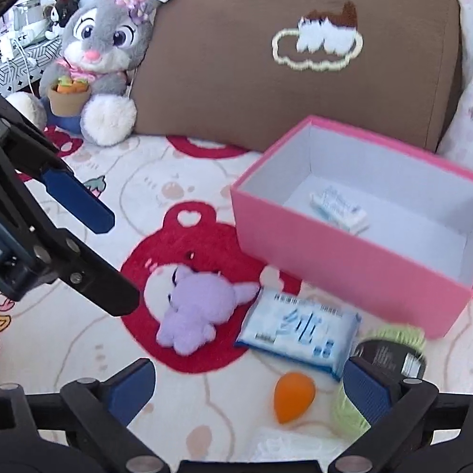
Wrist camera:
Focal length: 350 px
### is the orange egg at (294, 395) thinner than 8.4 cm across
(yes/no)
Yes.

